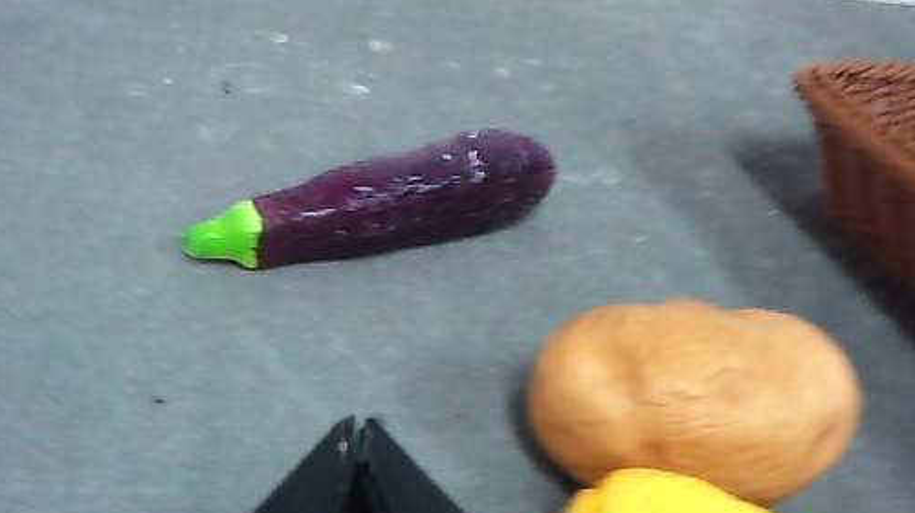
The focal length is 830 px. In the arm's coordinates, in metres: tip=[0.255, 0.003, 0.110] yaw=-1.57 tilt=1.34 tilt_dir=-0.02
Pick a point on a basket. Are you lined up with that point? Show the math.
Basket: at (890, 143)
Going straight down, the gripper lands: below the image
Error right in the image ~ 0.226 m
Error up in the image ~ 0.228 m
Image right, in the arm's axes = (cos(yaw), sin(yaw)) = (cos(-1.57), sin(-1.57)) = (0.001, -1.000)
Image up, in the arm's axes = (-sin(yaw), cos(yaw)) = (1.000, 0.001)
Move = error right * image right + error up * image up = 0.226 * (0.001, -1.000) + 0.228 * (1.000, 0.001) = (0.228, -0.226) m
Goal = tip + move = (0.255, 0.003) + (0.228, -0.226) = (0.483, -0.223) m
Length of the move = sqrt(0.228**2 + (-0.226)**2) = 0.321 m
Lined up (within 0.02 m)? 0.321 >= 0.02, so no
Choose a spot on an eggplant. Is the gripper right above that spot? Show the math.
Eggplant: at (466, 184)
Going straight down, the gripper lands: below the image
Error right in the image ~ 0.053 m
Error up in the image ~ 0.219 m
Image right, in the arm's axes = (cos(yaw), sin(yaw)) = (cos(-1.57), sin(-1.57)) = (0.001, -1.000)
Image up, in the arm's axes = (-sin(yaw), cos(yaw)) = (1.000, 0.001)
Move = error right * image right + error up * image up = 0.053 * (0.001, -1.000) + 0.219 * (1.000, 0.001) = (0.219, -0.053) m
Goal = tip + move = (0.255, 0.003) + (0.219, -0.053) = (0.474, -0.050) m
Length of the move = sqrt(0.219**2 + (-0.053)**2) = 0.225 m
Lined up (within 0.02 m)? 0.225 >= 0.02, so no
